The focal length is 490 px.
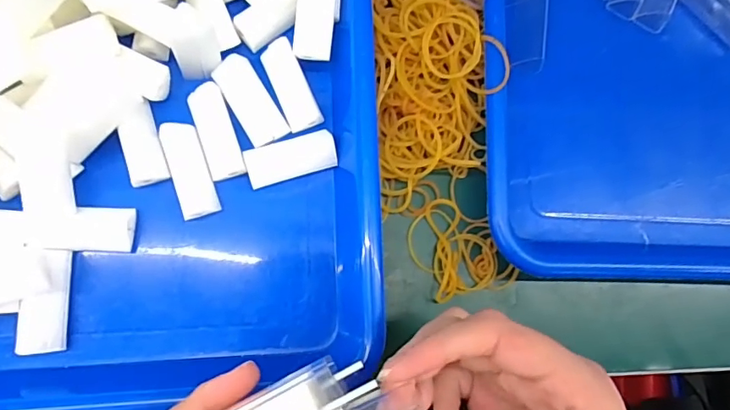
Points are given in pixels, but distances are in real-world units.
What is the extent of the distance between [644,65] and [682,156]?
6.1cm

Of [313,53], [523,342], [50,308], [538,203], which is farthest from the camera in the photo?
[538,203]

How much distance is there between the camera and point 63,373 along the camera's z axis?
22.7cm

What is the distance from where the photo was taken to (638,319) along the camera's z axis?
28.5 centimetres

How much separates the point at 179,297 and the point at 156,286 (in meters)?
0.012

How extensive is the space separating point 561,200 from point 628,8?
0.424 ft

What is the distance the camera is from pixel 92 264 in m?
0.233

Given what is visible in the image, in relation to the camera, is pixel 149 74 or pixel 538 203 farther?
pixel 538 203

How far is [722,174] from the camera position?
0.304 metres

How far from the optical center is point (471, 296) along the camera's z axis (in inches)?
10.62

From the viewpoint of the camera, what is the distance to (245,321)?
0.242 metres

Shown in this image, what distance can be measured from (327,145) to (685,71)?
0.240 m

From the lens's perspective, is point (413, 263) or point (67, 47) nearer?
point (67, 47)

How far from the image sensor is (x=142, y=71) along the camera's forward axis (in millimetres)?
234

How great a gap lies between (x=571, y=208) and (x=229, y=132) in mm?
195

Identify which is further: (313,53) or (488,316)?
(313,53)

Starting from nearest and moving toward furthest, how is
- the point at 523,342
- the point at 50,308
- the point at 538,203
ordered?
the point at 523,342
the point at 50,308
the point at 538,203

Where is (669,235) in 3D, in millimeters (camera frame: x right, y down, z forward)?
(180, 18, 291)

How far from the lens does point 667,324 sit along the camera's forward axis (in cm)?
28.7

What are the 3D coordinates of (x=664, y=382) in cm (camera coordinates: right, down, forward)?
(33.4, 19.8, 54.9)

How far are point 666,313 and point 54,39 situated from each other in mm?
349

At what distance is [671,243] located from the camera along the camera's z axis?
0.951 ft

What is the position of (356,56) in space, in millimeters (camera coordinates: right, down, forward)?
(-4, -75, 249)
